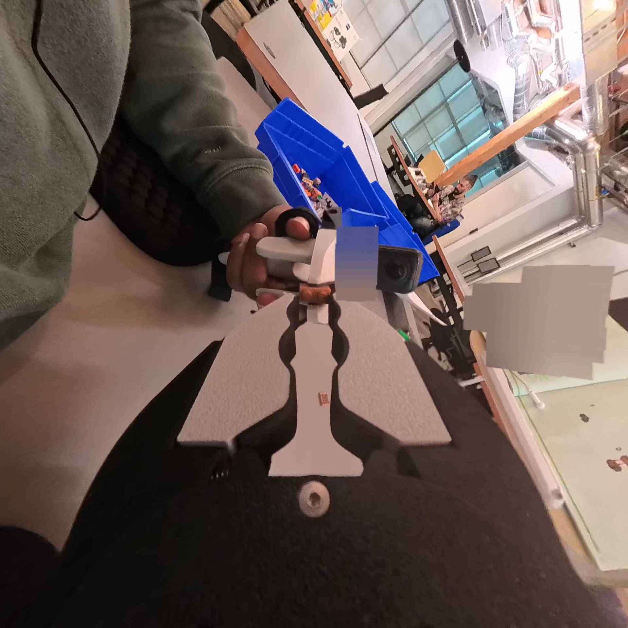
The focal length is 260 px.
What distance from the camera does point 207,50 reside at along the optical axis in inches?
9.70

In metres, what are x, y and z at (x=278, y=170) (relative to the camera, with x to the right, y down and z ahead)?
(-0.062, -0.249, 0.456)

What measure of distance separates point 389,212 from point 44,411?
2.929 ft

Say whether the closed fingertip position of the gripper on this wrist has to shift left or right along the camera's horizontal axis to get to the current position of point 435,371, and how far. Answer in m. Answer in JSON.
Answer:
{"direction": "right", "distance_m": 0.038}

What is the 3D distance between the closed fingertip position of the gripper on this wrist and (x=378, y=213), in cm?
60.8

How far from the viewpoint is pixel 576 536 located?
0.323 meters

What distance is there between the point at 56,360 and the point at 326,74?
162.1cm

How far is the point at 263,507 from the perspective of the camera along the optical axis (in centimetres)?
4.8

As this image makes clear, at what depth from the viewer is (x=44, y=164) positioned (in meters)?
0.135

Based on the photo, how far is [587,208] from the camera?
12.877 feet

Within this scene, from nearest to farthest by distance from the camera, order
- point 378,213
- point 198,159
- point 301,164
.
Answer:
point 198,159
point 301,164
point 378,213

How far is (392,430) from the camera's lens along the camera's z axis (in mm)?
65

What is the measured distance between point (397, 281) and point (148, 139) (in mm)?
282

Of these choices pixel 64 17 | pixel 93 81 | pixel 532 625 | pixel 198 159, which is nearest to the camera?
pixel 532 625

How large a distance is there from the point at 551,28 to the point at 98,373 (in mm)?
6446

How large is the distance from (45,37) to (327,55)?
3029 mm

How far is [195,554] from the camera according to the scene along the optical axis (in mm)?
43

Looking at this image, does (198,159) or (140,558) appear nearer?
(140,558)

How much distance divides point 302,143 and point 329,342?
1.400ft

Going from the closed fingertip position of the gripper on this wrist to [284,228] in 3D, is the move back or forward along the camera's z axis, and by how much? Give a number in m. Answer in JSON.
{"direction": "forward", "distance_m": 0.045}

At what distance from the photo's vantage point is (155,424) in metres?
0.067

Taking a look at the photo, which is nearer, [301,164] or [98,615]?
[98,615]

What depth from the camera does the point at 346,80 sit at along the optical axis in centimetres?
236.2

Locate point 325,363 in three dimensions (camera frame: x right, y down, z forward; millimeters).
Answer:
(16, 70, 377)

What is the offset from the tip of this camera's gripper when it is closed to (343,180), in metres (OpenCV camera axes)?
(0.076, -0.337, 0.538)

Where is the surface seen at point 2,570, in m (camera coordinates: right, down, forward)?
(-0.133, 0.109, 0.112)
